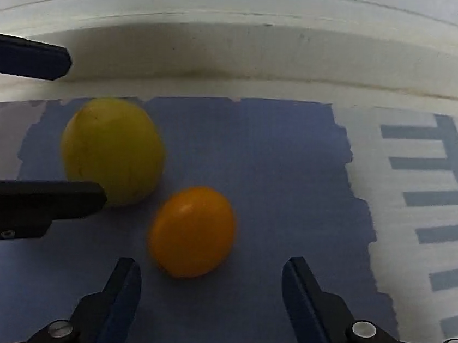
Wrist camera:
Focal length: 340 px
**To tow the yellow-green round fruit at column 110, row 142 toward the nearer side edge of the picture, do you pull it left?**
Yes.

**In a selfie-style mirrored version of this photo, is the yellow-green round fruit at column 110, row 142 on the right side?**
Yes.

